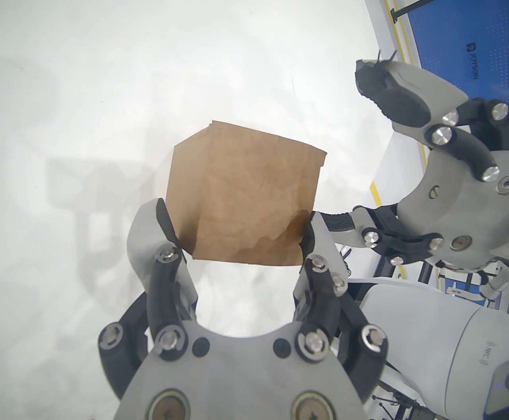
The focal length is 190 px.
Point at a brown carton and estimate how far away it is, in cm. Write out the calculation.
Pixel: (246, 179)
Edges: (225, 261), (255, 130)
Size in the image = √((255 − 225)² + (261 − 130)²) = 134 px
True size ≈ 7.7 cm
Distance = focal length × true size ÷ size in the image = 190 × 7.7 ÷ 134 = 10.9 cm
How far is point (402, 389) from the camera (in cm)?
33.8
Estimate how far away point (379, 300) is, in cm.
43.2
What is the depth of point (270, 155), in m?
0.111
